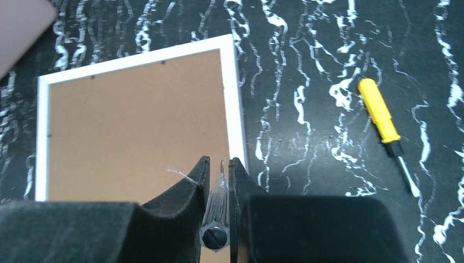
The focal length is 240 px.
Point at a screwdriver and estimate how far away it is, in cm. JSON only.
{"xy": [367, 87], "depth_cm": 28.9}
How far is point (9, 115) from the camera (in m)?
0.441
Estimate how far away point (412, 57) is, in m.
0.293
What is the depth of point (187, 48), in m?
0.351
